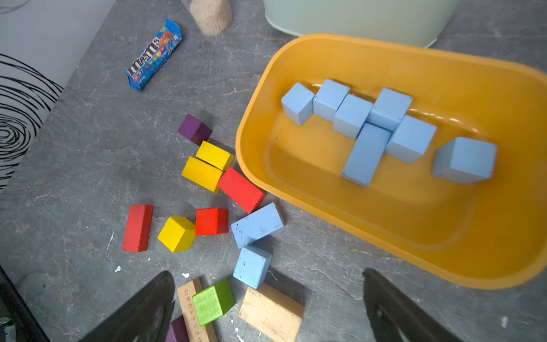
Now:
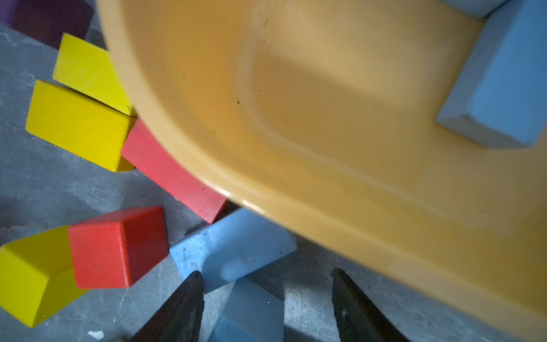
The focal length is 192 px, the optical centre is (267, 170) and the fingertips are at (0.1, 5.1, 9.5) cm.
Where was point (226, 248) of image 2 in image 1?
[254, 224]
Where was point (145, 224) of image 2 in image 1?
[223, 214]
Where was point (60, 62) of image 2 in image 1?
[199, 150]
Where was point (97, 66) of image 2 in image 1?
[212, 151]
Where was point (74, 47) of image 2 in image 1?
[205, 144]
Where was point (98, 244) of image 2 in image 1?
[207, 217]
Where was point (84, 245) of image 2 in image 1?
[202, 216]
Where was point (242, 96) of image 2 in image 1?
[265, 164]
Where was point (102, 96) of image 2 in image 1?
[213, 163]
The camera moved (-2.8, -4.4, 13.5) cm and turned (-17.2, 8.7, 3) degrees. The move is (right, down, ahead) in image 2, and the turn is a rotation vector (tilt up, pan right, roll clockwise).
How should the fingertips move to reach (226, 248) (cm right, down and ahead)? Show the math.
Match in image 1: (254, 224)
Lens distortion: small
Without the rotation = (254, 224) rotated by (17.2, -8.7, -3) degrees = (226, 167)
Shift in y = 167 - 248 = -81 px
Pixels from centre = 167 - 170 = -3 px
Depth = (focal length * move down - pixels from centre * move ahead) / shift = (192 * (-4.4) - (-3) * 13.5) / (-81) = (-844.8 - (-40.5)) / (-81) = -804.3 / (-81) = 9.9 cm
Right of the camera ≈ -2.1 cm
Down from the camera ≈ 3.8 cm
Offset = (right, down, depth) - fingertips = (-2.1, 3.8, 9.9) - (0.1, 5.1, 9.5) = (-2.2, -1.3, 0.4) cm
Between the fingers? maybe
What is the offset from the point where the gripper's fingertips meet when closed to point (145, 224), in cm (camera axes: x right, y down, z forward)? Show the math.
Match in image 1: (223, 214)
Lens distortion: small
Without the rotation = (223, 214) rotated by (17.2, -8.7, -3) degrees = (193, 159)
Shift in y = 159 - 224 = -65 px
Pixels from centre = 159 - 170 = -11 px
Depth = (focal length * move down - pixels from centre * move ahead) / shift = (192 * (-4.4) - (-11) * 13.5) / (-65) = (-844.8 - (-148.5)) / (-65) = -696.3 / (-65) = 10.7 cm
Right of the camera ≈ -6.9 cm
Down from the camera ≈ 2.8 cm
Offset = (right, down, depth) - fingertips = (-6.9, 2.8, 10.7) - (0.1, 5.1, 9.5) = (-7.0, -2.3, 1.2) cm
Between the fingers? no
